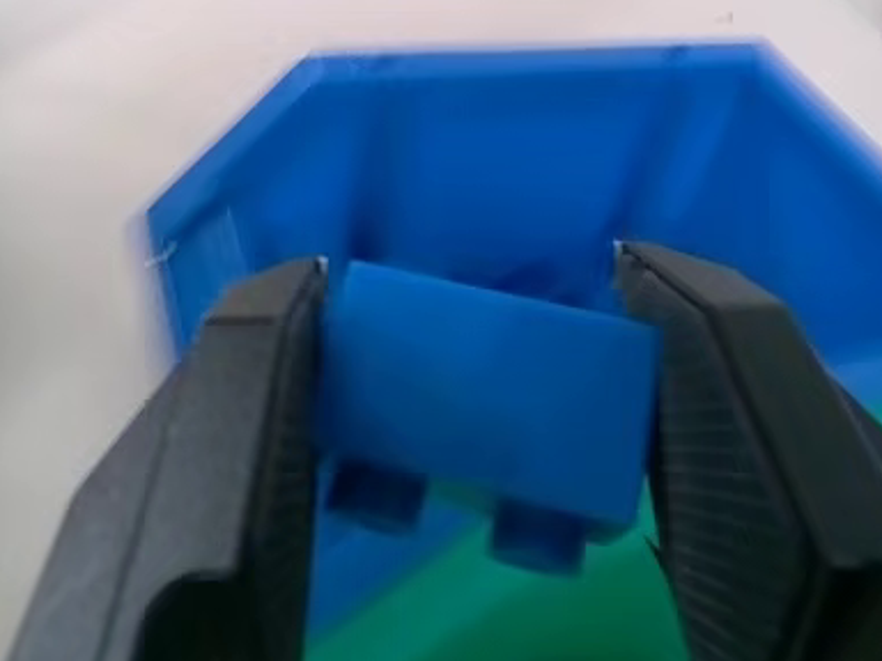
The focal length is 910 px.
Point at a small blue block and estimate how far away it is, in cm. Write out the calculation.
Pixel: (508, 398)
Endpoints: (321, 387), (645, 456)
Size in pixels = √((645 − 321)² + (456 − 387)²) = 331 px
Real size ≈ 3.0 cm
Distance from the camera = focal length × real size / size in pixels = 910 × 3.0 / 331 = 8.2 cm
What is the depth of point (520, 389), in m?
0.084
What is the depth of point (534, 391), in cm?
8.3
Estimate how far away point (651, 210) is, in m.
0.286
